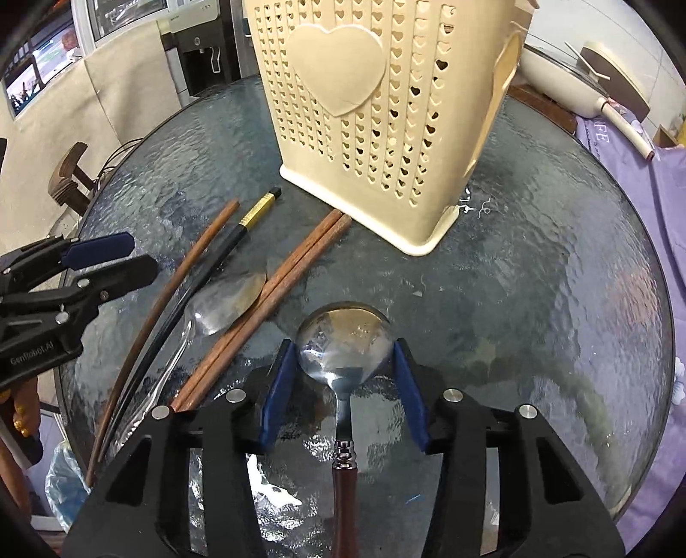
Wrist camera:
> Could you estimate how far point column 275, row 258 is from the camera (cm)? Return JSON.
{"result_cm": 15.7}
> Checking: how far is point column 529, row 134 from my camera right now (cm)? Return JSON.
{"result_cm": 26.7}
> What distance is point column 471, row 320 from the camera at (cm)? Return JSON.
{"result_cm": 13.6}
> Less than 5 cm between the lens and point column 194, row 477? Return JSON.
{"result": false}
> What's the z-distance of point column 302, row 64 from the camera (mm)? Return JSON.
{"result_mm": 98}
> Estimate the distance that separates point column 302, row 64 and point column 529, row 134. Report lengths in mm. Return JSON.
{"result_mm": 350}
